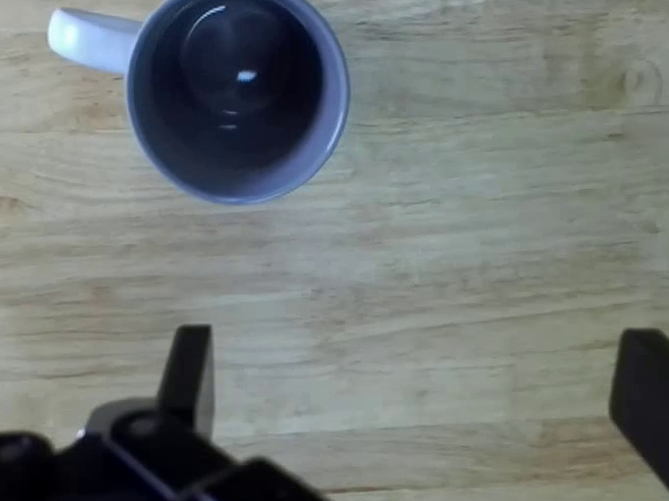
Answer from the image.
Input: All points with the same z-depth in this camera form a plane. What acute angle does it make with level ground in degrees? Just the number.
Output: 22
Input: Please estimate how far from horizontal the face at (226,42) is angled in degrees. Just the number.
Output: 2
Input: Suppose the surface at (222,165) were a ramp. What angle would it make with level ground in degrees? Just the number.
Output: 88
